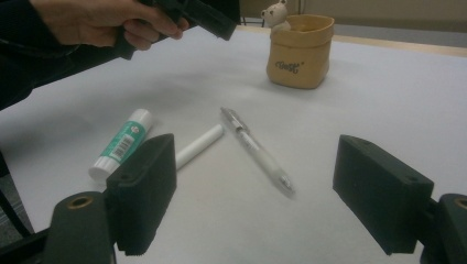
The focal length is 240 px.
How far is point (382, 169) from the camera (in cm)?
7.3
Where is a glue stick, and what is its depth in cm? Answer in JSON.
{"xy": [120, 144], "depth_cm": 24.0}
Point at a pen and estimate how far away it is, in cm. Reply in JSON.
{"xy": [256, 149], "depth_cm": 23.0}
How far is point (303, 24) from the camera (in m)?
0.33
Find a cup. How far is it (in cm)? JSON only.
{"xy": [300, 50], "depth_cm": 28.8}
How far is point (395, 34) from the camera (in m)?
1.36
